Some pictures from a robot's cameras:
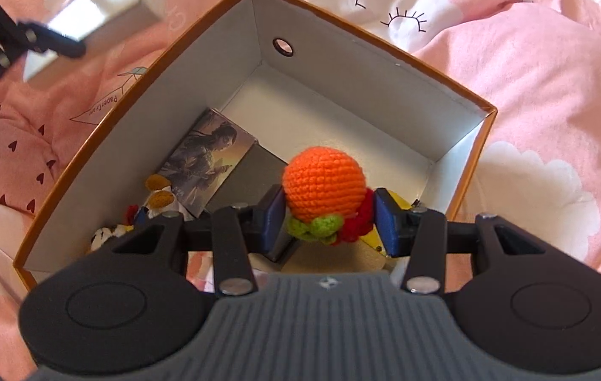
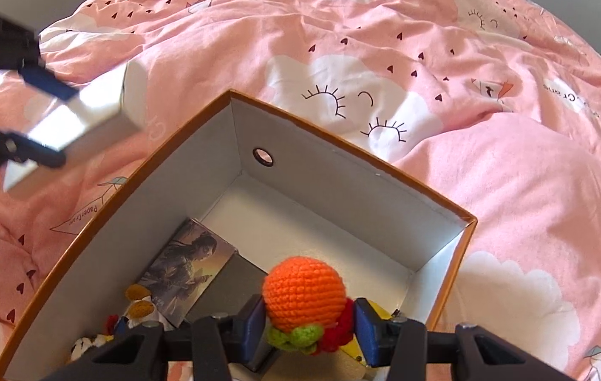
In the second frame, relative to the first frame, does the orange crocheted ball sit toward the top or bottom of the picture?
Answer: bottom
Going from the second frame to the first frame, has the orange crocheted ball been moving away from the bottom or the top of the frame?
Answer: the bottom
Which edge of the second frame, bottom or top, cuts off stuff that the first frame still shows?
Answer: bottom
